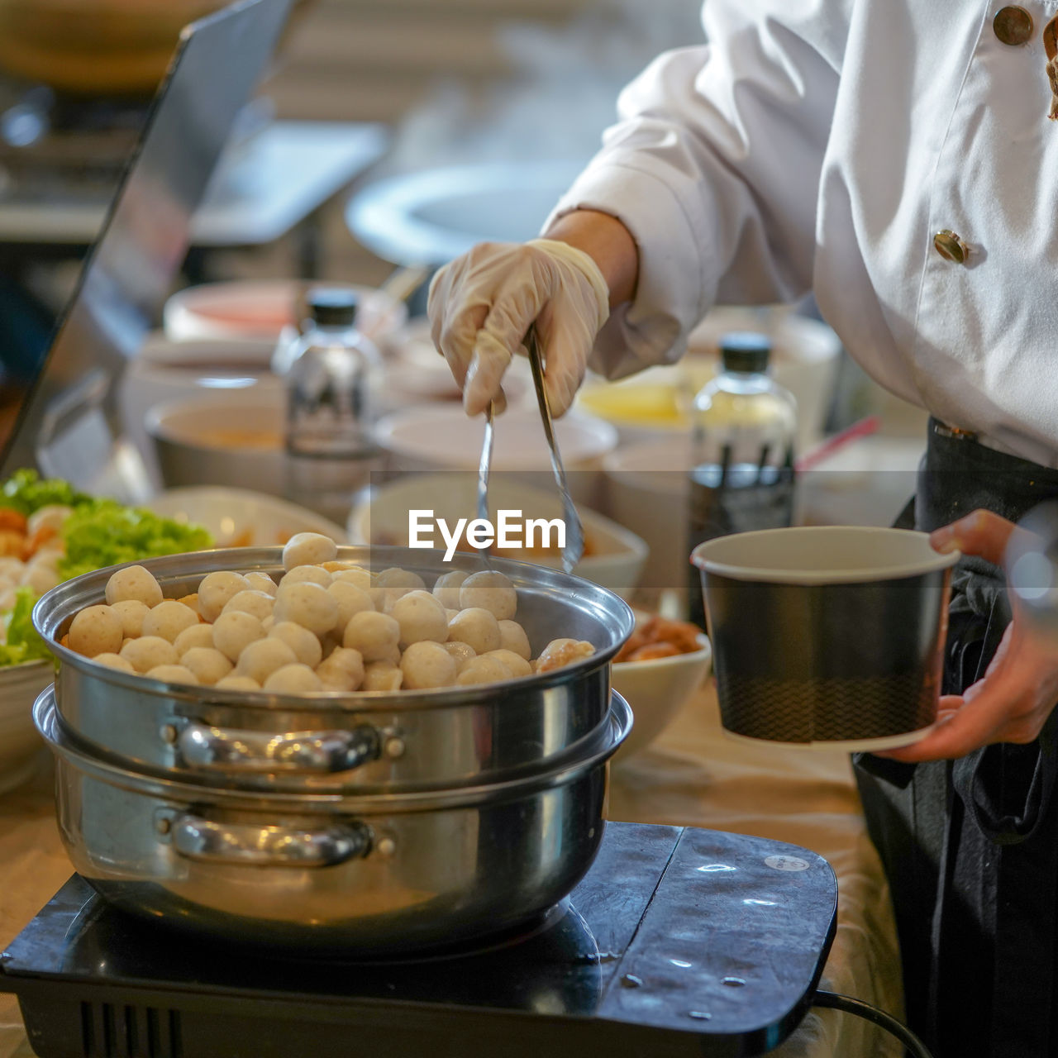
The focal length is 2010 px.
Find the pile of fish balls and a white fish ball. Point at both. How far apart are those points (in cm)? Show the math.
Pile of fish balls: pixel (317, 626), depth: about 90.0 cm
White fish ball: pixel (306, 607), depth: about 89.7 cm
Difference in the image plane: about 1.0 cm
Depth difference = 90.0 - 89.7 = 0.3 cm
Straight-line distance = sqrt(difference in the image plane^2 + depth difference^2) = sqrt(1.0^2 + 0.3^2) = 1.0 cm
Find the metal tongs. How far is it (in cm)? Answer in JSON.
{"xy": [558, 469], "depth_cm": 103.6}
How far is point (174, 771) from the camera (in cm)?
87.6
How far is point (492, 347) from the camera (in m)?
1.091
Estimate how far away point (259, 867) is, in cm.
87.2
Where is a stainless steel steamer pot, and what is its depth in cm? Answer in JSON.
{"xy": [342, 721], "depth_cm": 86.0}
